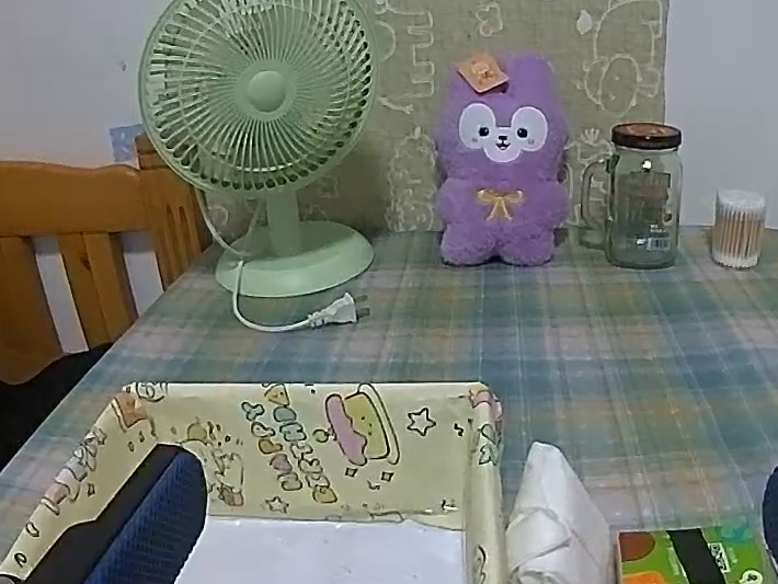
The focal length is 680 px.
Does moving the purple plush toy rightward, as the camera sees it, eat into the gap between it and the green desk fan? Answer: No.
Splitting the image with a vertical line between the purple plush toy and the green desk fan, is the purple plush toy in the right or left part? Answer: Right.
